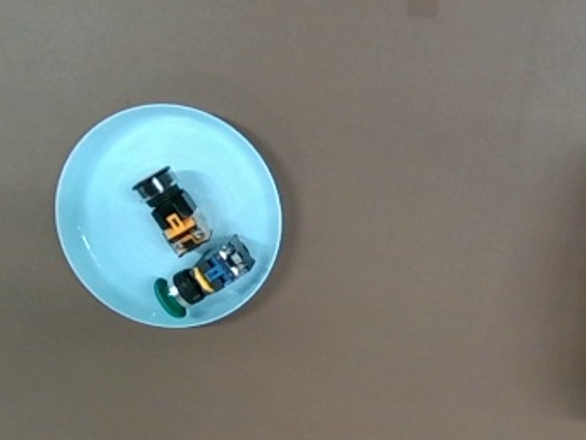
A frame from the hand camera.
What's the 3D distance the orange switch seen at [174, 206] to the surface at [376, 308]? (in cm)
Straight line: 18.8 cm.
What's the z-distance of the orange switch seen at [174, 206] from the camera? (in cm)
About 54.3 cm.
What's the camera depth reading for the surface at [473, 399]? (in cm)
Estimated at 57.5 cm.
